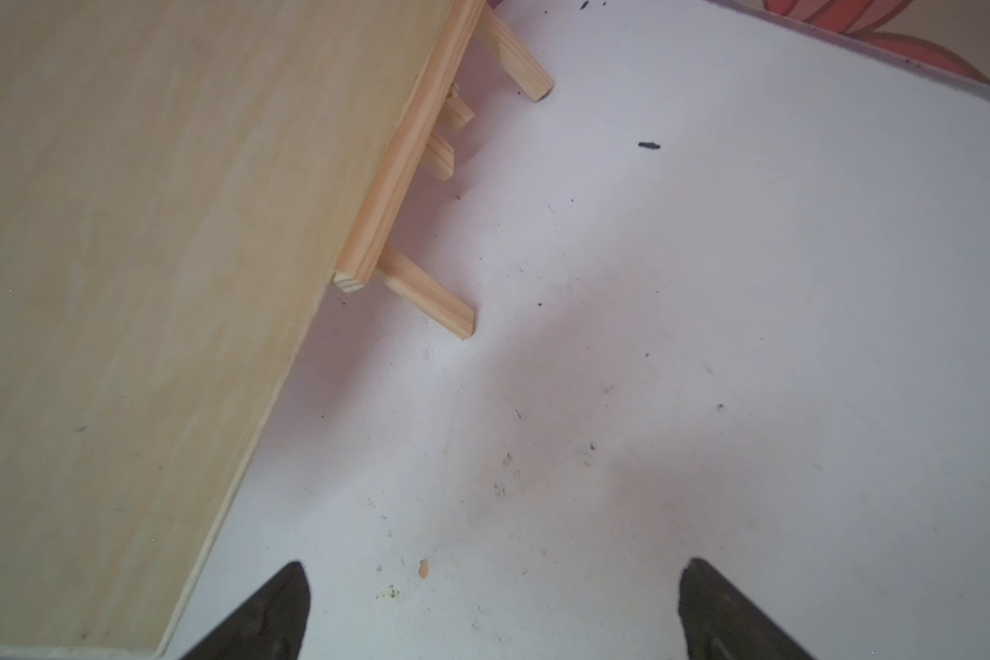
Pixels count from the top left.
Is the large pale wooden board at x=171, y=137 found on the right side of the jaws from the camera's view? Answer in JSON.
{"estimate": false}

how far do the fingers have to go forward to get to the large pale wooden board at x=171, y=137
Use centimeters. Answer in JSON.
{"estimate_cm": 9.5}

